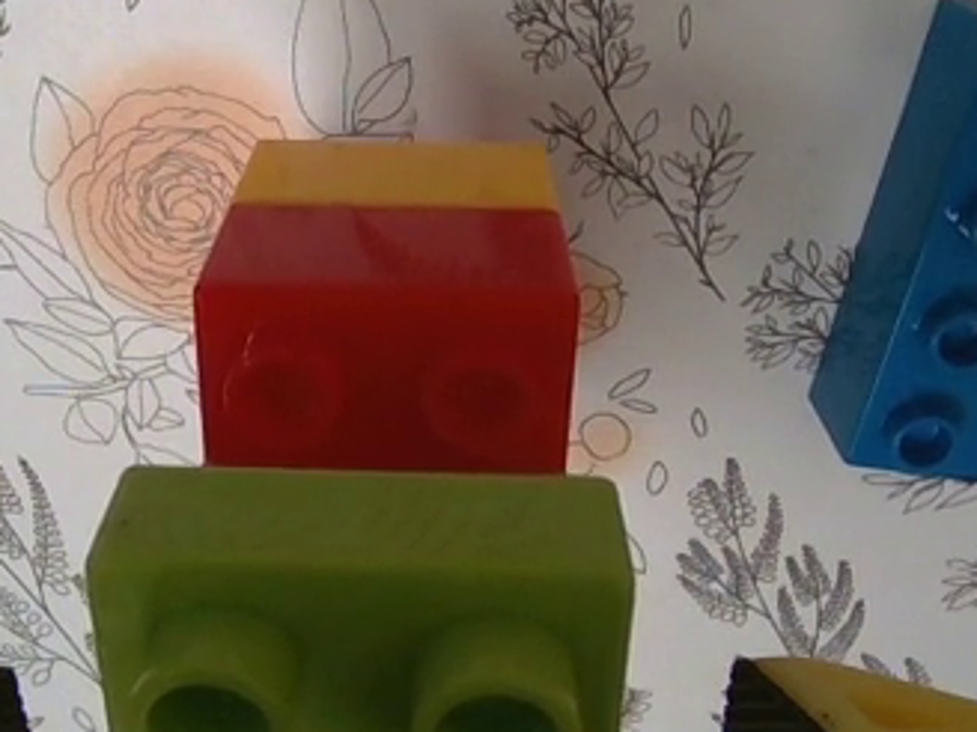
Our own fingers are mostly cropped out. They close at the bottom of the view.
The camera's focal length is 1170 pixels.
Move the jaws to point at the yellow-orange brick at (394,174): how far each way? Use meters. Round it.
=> Right 0.00 m / up 0.03 m
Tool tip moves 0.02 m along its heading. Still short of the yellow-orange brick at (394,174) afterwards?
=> Yes
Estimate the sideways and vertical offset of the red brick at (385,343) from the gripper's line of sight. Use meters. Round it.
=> Right 0.00 m / up 0.03 m
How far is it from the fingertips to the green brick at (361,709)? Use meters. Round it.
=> Around 0.02 m
